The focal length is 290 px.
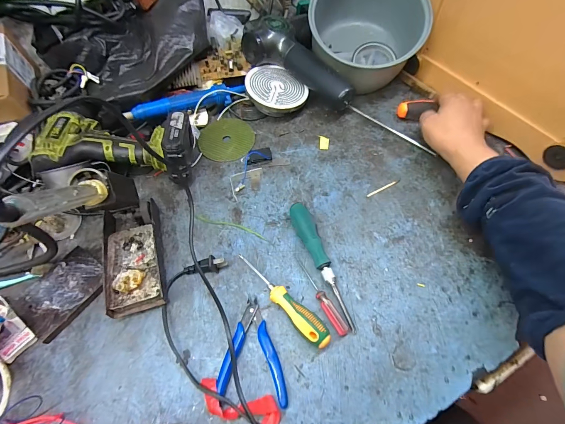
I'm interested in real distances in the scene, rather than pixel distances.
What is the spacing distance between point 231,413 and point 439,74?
650 mm

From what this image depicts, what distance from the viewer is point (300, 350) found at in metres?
0.344

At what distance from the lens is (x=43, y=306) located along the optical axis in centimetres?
37.6

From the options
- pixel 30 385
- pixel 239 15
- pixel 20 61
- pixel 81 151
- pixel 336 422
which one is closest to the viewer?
pixel 336 422

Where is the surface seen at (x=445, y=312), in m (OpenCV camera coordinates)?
(0.203, 0.125, 0.361)

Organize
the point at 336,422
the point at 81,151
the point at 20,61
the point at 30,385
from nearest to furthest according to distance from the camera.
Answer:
the point at 336,422
the point at 30,385
the point at 81,151
the point at 20,61

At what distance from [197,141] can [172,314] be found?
1.038 feet

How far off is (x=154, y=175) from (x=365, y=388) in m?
0.449

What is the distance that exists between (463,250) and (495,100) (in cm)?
28.3

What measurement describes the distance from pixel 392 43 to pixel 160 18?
44.5 cm

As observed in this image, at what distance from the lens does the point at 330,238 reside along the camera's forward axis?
422mm

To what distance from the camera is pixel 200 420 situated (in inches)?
12.16

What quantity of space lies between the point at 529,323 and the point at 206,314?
0.351m

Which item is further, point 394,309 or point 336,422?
point 394,309

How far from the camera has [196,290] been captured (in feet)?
1.281

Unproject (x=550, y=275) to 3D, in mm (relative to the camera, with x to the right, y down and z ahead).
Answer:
(252, 59, 273)

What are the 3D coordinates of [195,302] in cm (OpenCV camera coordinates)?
(-11.6, 12.0, 38.2)

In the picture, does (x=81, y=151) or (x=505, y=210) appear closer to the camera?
(x=505, y=210)

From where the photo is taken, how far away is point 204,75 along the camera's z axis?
22.67 inches

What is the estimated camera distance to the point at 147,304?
1.221 ft

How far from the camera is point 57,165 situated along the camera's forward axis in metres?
0.412

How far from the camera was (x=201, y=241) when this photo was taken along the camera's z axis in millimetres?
434

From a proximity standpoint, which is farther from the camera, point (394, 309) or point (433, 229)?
point (433, 229)
